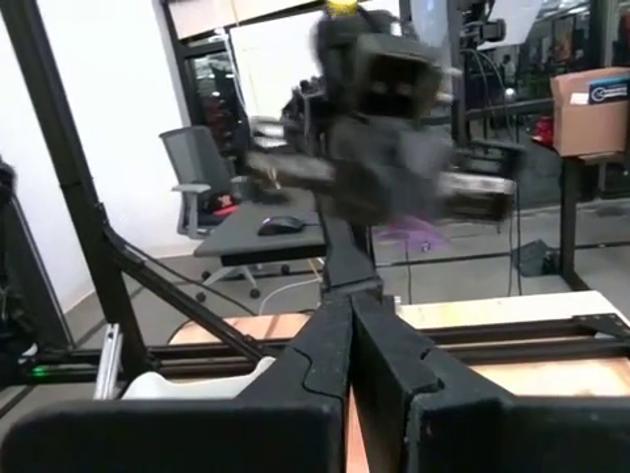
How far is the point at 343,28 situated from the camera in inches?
12.56

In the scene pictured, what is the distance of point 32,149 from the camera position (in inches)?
99.49

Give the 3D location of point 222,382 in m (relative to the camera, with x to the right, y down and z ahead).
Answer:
(-0.124, 0.197, 0.569)

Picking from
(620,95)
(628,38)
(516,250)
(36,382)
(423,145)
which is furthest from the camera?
(628,38)

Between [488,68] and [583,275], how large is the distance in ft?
5.65

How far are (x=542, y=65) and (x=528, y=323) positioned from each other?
10.700 feet

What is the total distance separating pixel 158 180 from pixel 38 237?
109.1cm

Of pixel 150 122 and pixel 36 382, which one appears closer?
pixel 36 382

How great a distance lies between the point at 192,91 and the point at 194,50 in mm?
322

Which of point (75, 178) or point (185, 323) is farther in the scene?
point (185, 323)

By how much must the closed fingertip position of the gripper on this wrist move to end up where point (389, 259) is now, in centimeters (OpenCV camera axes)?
(52.6, 14.7, 297.3)

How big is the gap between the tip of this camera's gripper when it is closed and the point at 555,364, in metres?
0.58

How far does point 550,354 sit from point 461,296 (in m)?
1.91

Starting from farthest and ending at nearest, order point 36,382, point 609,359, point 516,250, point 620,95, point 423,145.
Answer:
point 516,250 > point 620,95 > point 36,382 > point 609,359 > point 423,145

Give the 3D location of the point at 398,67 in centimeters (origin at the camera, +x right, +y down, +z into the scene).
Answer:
(5.5, -11.2, 28.2)

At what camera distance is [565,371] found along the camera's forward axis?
55.9cm

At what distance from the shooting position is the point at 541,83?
325.4cm

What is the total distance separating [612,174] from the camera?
10.641 ft

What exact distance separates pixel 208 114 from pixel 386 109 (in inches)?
139.98

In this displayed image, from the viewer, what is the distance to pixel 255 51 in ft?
9.85

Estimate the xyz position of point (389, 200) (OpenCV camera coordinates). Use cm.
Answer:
(4.2, -2.0, 24.0)

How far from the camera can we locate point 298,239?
105.2 centimetres

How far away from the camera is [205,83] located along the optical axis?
3529mm

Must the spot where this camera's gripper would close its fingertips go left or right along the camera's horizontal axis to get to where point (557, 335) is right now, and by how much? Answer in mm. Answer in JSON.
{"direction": "right", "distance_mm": 346}

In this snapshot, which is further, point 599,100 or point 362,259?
point 599,100

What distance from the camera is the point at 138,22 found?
3.25m

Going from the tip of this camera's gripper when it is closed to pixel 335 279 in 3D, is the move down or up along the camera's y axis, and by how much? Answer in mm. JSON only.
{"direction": "down", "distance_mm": 40}
